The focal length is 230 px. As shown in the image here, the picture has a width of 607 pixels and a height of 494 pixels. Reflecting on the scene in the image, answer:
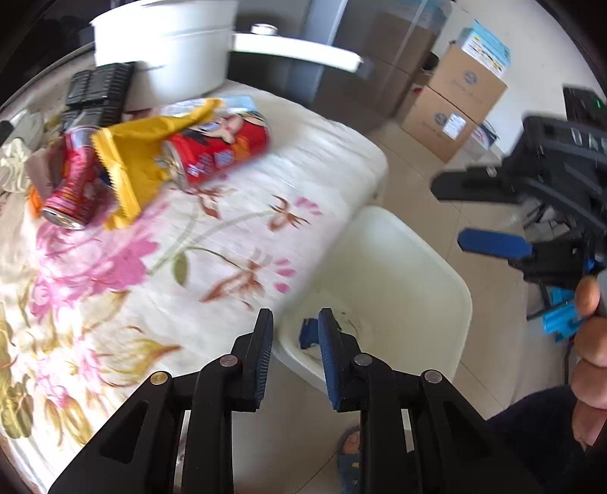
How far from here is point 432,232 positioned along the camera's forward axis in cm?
71.5

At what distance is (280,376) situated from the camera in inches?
16.24

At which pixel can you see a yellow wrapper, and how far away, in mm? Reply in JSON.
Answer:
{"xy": [129, 160], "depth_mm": 130}

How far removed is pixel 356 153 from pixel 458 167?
1.225 meters

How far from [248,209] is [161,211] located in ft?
0.245

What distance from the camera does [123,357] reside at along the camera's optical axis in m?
0.110

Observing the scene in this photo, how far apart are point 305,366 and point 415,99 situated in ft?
4.370

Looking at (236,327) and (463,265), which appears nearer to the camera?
(236,327)

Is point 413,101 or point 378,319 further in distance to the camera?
point 413,101

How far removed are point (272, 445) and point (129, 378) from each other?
38.4 centimetres

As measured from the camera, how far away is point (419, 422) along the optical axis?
0.054 metres

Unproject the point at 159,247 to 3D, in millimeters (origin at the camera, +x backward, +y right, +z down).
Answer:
(-153, -102, -6)

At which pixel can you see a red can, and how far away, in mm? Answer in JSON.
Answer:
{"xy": [224, 146], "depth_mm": 162}

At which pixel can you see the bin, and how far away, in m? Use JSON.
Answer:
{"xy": [417, 266], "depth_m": 0.312}

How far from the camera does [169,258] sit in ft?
0.495

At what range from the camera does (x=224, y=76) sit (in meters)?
0.285

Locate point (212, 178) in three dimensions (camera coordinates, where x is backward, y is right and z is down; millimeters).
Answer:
(-195, -78, -71)

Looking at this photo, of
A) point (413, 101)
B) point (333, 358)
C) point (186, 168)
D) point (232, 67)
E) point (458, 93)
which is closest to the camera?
point (333, 358)

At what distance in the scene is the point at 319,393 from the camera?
1.362 feet

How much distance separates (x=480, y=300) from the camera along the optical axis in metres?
0.653
